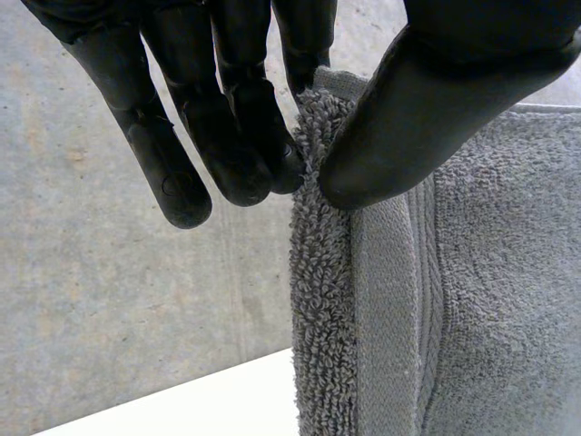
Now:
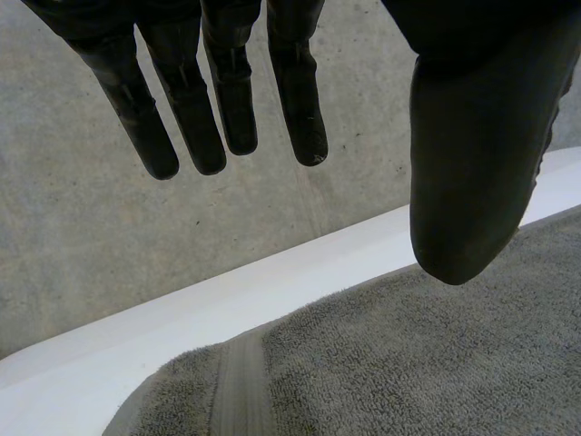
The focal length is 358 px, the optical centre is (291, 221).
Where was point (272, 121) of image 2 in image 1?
[217, 246]
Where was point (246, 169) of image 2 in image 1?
[185, 288]
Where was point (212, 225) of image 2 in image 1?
[139, 343]
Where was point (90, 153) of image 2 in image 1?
[23, 255]
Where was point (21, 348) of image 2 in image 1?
out of view
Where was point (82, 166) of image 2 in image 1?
[9, 268]
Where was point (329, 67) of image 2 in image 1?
[273, 206]
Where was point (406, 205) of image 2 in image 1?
hidden
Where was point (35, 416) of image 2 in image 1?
out of view
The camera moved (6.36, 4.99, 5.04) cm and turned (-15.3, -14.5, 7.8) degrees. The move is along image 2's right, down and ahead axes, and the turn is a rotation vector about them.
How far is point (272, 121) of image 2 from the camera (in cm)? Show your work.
Same point in image 1: (217, 246)
Lens distortion: small
With the camera's turn undone = (217, 246) rotated by (15.3, 14.5, -7.8) degrees = (306, 153)
Shift in x = 306 - 272 = 34 px
Pixels from centre = 306 - 291 = 15 px
Depth = (focal length * move right - pixels from centre * move ahead) / shift = (358 * 6.36 - 15 * 5.04) / 34 = (2276.88 - 75.6) / 34 = 2201.28 / 34 = 64.7 cm
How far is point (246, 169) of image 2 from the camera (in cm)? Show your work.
Same point in image 1: (185, 288)
Lens distortion: small
With the camera's turn undone = (185, 288) rotated by (15.3, 14.5, -7.8) degrees = (283, 198)
Shift in x = 283 - 246 = 37 px
Pixels from centre = 283 - 291 = -8 px
Depth = (focal length * move right - pixels from centre * move ahead) / shift = (358 * 6.36 - (-8) * 5.04) / 37 = (2276.88 - (-40.32)) / 37 = 2317.2 / 37 = 62.6 cm
